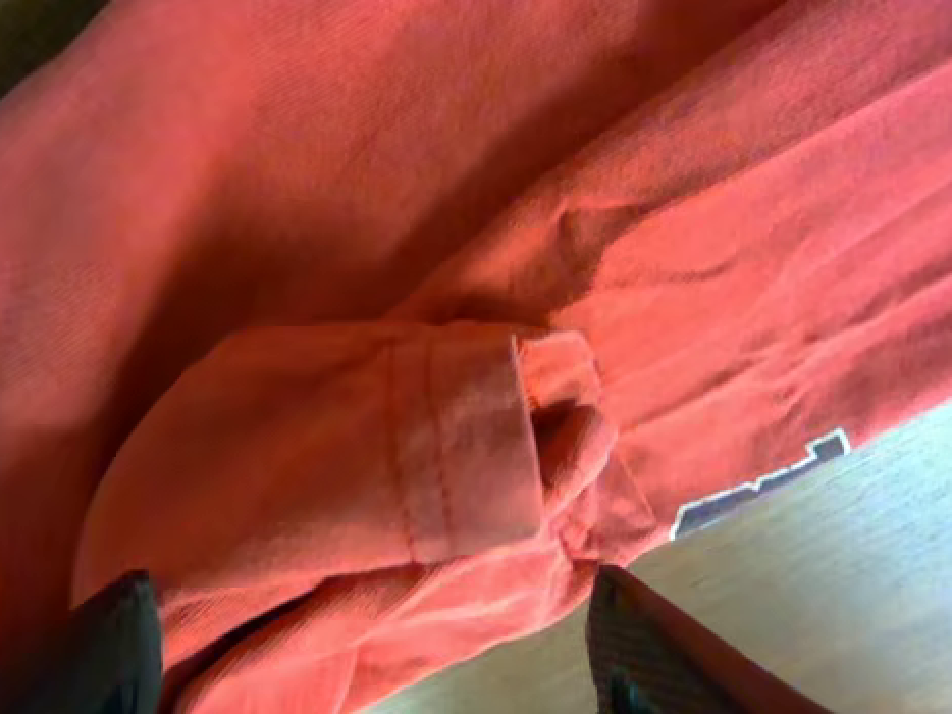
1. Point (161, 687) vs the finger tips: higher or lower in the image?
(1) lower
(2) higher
1
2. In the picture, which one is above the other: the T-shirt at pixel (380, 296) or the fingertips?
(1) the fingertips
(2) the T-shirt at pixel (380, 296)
2
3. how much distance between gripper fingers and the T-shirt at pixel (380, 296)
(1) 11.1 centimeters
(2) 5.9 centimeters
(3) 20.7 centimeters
2
